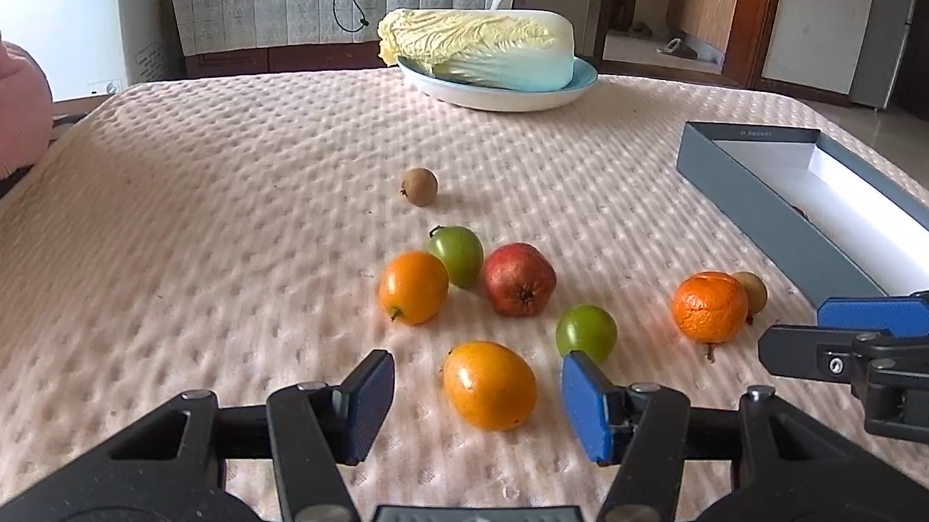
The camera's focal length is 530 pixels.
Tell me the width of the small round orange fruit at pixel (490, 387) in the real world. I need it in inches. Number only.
1.5

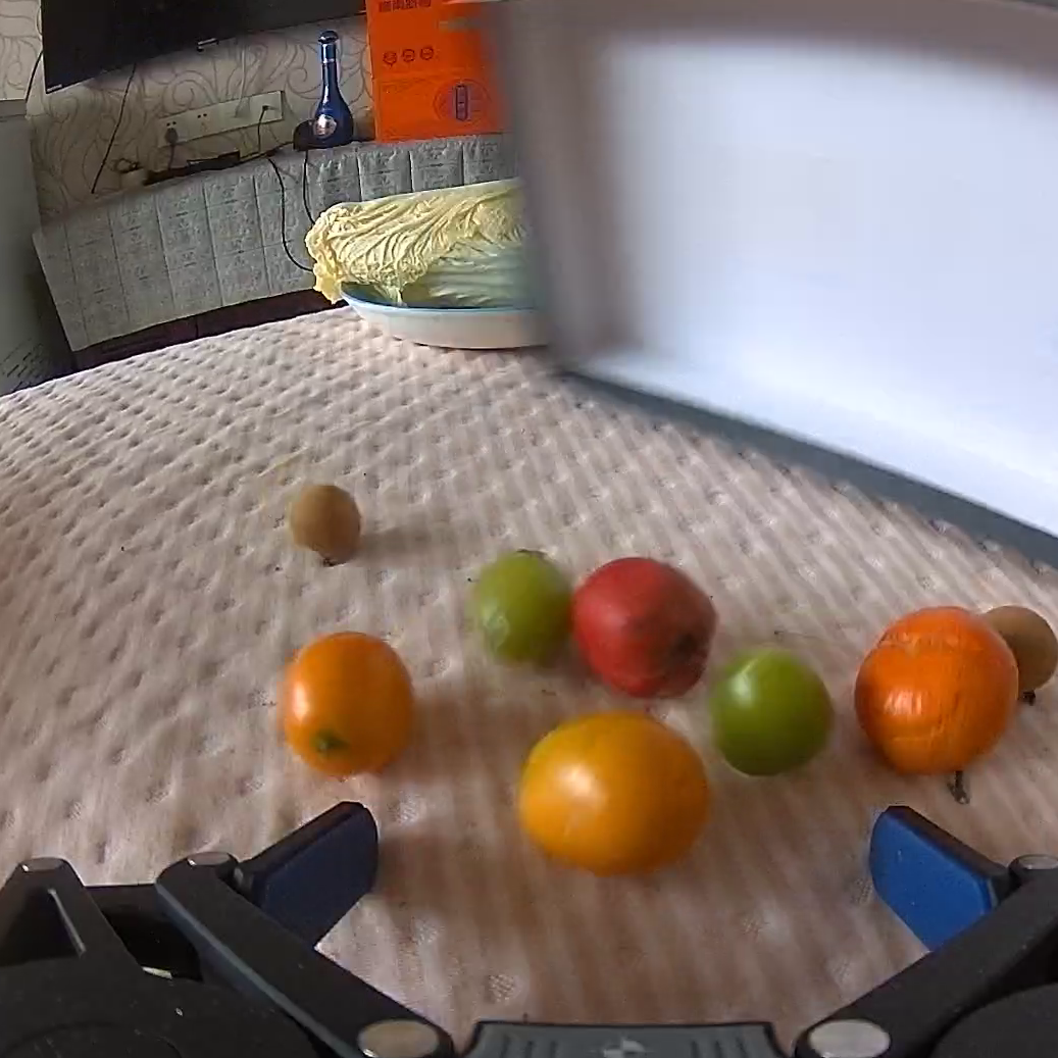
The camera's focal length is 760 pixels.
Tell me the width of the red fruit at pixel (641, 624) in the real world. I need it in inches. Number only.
1.3

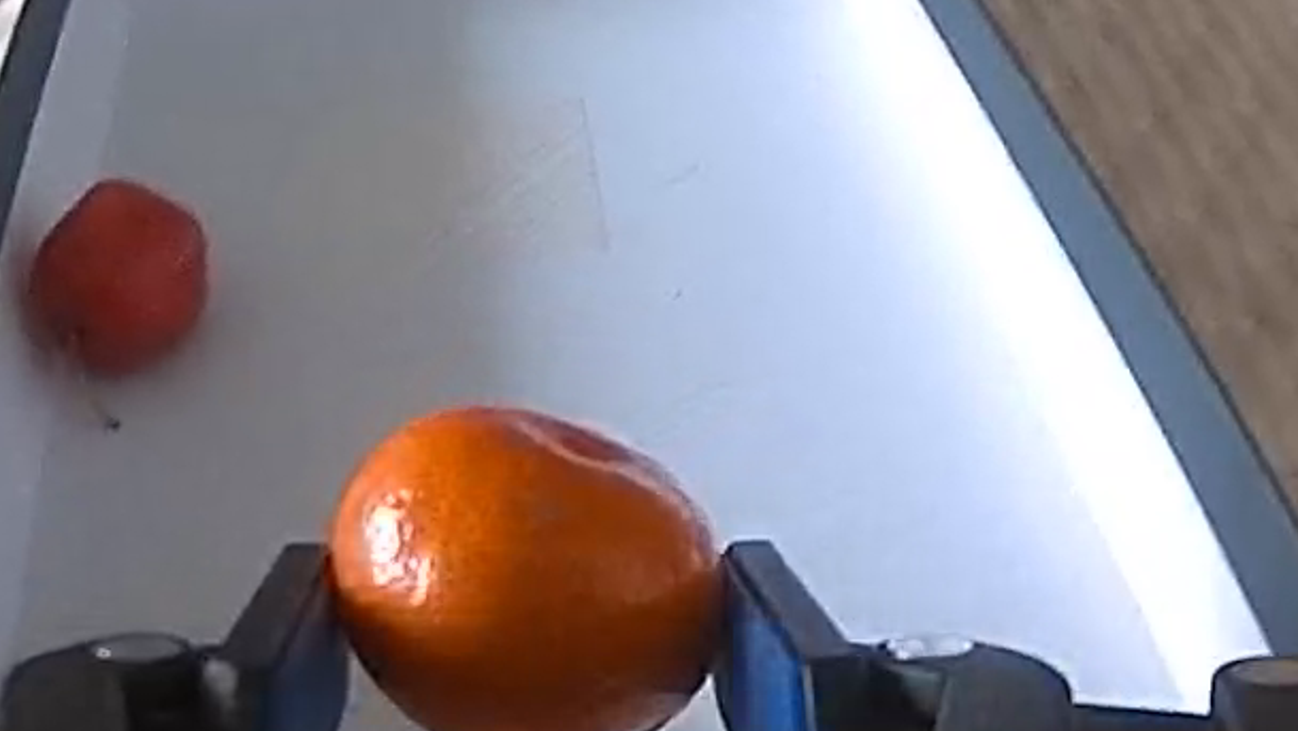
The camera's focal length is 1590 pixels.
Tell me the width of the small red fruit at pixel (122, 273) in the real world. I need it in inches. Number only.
1.2

